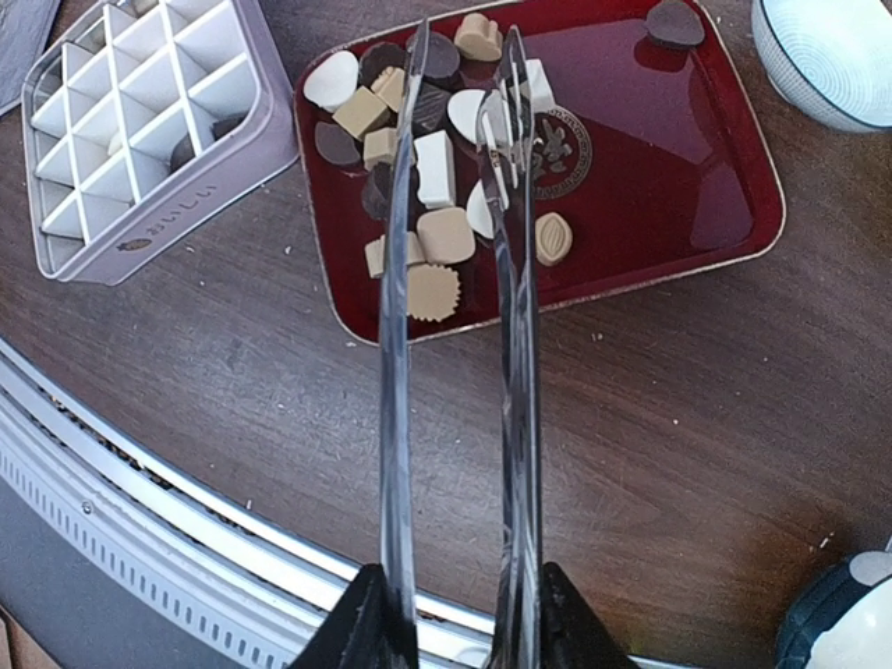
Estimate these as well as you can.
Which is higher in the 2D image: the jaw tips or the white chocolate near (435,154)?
The white chocolate near (435,154)
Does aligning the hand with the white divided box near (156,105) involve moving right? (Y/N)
N
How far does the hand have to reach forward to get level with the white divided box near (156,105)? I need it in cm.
Around 21 cm
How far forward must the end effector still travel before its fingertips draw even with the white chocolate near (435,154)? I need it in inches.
Around 7 in
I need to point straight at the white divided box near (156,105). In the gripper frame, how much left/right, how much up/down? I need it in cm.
Left by 19 cm, up by 12 cm
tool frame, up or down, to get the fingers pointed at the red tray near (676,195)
Up
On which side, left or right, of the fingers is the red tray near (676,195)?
Right
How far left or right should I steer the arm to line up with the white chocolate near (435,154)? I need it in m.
Left by 0.01 m
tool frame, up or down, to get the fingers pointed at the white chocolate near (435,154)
Up
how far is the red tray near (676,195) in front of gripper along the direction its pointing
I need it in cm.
Around 17 cm
